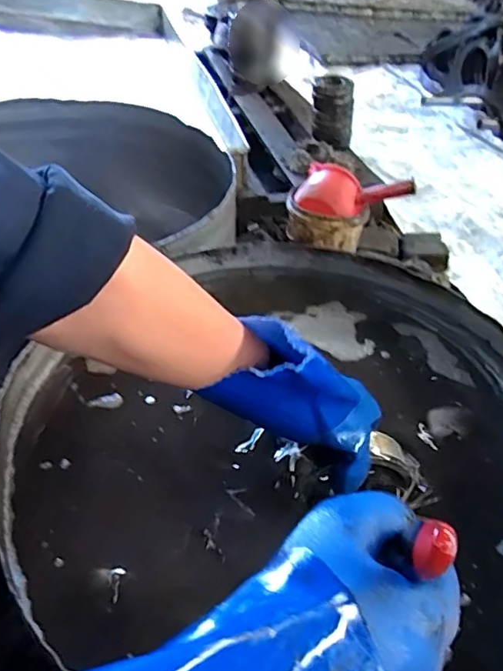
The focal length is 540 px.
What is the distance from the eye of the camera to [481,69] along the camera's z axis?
7.561 ft

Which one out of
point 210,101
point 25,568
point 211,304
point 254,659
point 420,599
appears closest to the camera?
point 254,659

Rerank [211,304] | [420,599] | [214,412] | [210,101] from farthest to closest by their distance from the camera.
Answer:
[210,101] > [214,412] > [211,304] > [420,599]

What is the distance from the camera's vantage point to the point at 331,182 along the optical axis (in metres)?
1.213

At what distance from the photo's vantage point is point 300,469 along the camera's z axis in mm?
544

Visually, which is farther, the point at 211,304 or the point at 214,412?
the point at 214,412

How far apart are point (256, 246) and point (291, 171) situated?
2.822 ft

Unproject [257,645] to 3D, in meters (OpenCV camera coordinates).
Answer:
(0.002, 0.105, 0.177)

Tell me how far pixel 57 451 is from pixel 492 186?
1.762 m

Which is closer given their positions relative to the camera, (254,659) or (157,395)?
(254,659)

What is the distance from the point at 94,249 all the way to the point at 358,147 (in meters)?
1.850

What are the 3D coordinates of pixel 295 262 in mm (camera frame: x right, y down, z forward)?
(66, -105, 805)

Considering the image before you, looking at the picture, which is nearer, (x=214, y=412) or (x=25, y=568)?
(x=25, y=568)

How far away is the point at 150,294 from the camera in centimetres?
35.8

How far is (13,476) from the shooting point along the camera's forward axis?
52.4 cm

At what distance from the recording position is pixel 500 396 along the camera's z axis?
64.0 centimetres

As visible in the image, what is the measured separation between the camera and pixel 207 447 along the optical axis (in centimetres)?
56.6

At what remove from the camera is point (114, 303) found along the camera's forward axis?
0.345 meters

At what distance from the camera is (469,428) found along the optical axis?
0.602 meters

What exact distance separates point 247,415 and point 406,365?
30.3cm

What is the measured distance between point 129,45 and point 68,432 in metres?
2.468

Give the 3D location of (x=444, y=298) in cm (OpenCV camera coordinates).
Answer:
(25.9, -4.8, 71.9)

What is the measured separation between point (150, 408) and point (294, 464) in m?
0.172
